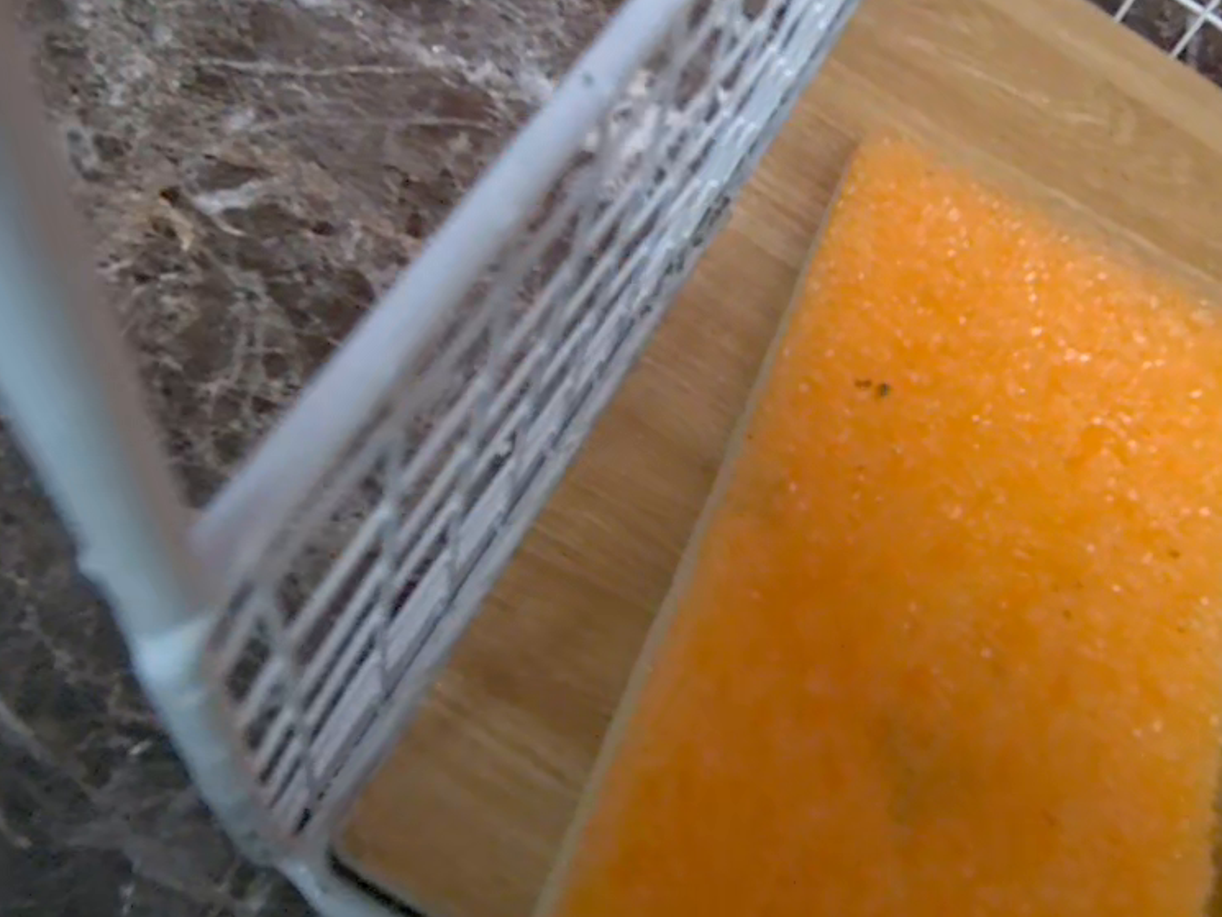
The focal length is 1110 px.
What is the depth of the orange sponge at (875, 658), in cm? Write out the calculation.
Real size: about 6.7 cm
Edges: (684, 577), (1211, 800)
Apparent size = sqrt((1211 - 684)^2 + (800 - 577)^2) = 572 px
Distance from the camera = focal length * real size / apparent size = 1110 * 6.7 / 572 = 13.0 cm
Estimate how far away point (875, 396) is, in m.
0.142
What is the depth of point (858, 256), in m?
0.150
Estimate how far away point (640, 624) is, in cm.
14.1
